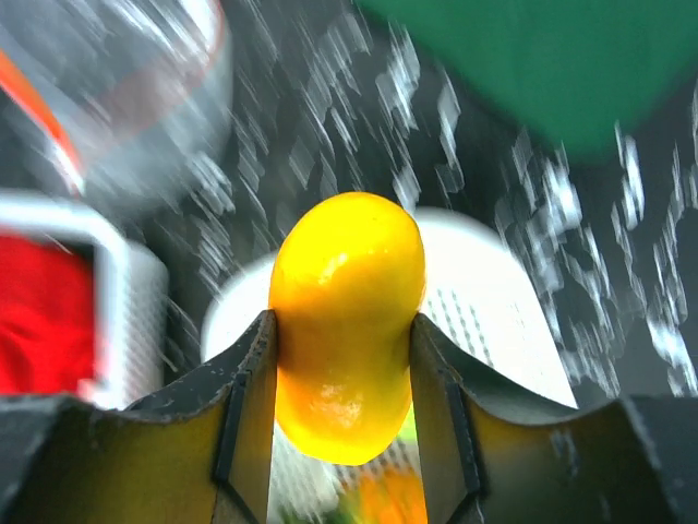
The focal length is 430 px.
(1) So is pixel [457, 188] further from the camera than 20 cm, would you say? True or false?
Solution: true
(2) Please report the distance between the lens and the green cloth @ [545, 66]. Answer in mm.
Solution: approximately 316 mm
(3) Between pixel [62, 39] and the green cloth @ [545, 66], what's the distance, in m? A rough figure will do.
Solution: approximately 0.45 m
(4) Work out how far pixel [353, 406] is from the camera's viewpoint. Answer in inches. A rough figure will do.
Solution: approximately 5 in
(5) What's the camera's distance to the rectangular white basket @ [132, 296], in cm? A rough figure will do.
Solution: approximately 35 cm
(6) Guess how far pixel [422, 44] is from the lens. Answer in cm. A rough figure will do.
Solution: approximately 35 cm
